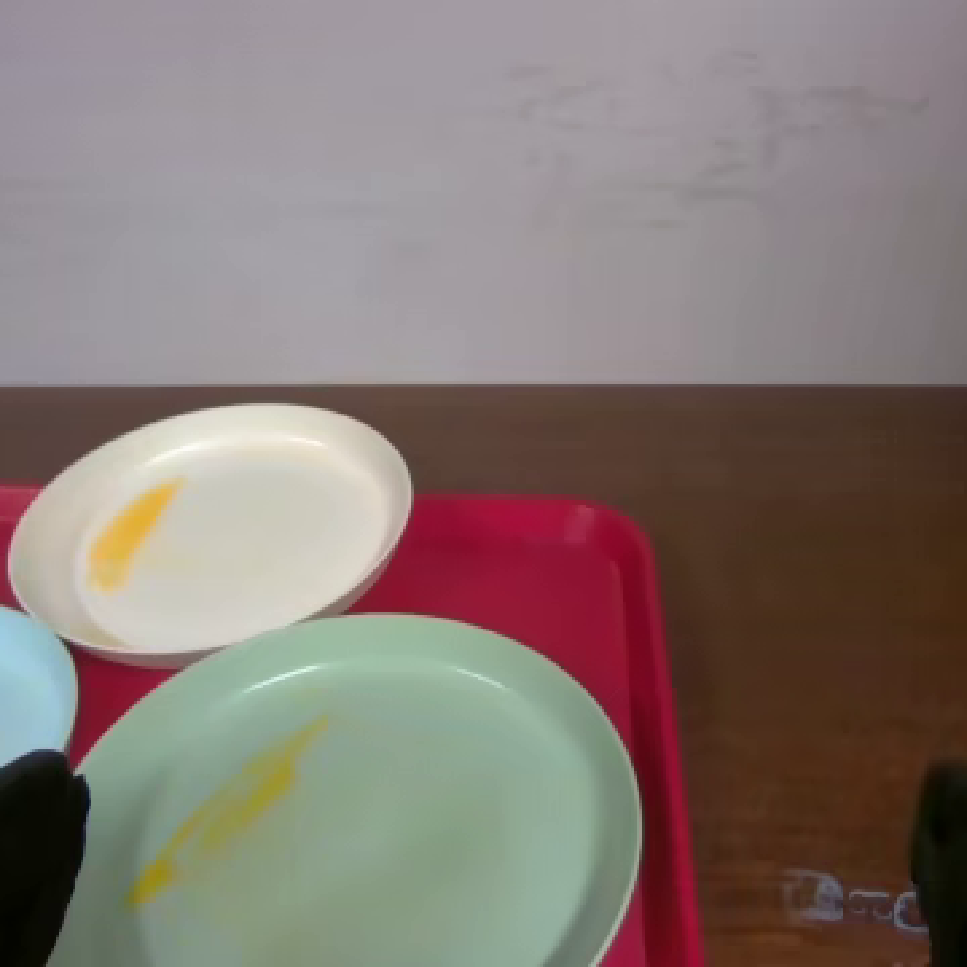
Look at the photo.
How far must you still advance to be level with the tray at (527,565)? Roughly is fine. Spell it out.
thirty centimetres
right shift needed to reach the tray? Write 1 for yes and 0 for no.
1
